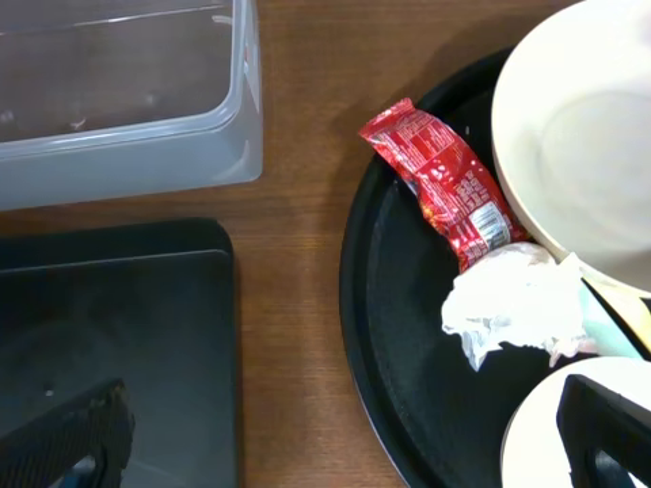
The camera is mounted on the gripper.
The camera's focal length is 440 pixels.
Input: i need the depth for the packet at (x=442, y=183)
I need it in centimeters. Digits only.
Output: 26.9
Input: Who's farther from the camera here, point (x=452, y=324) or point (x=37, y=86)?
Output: point (x=37, y=86)
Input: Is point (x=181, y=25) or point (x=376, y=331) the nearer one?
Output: point (x=376, y=331)
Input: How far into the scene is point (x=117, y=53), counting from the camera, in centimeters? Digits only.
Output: 36.6
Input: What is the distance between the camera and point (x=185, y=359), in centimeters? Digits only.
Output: 28.3
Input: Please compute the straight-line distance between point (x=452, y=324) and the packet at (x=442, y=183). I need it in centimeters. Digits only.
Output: 8.6
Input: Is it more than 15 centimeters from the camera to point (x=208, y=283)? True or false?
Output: True
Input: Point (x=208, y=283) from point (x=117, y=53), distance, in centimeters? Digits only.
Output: 21.5
